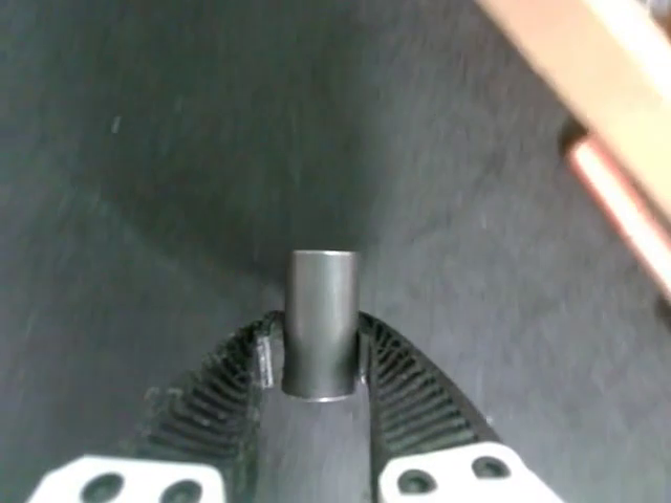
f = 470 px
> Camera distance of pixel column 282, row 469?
~14.9 centimeters
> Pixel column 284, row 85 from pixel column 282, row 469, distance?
~11.5 centimeters
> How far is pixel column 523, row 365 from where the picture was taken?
~14.4 centimeters
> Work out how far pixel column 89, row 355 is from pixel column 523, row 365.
~12.8 centimeters
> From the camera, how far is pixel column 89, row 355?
~13.8 centimeters
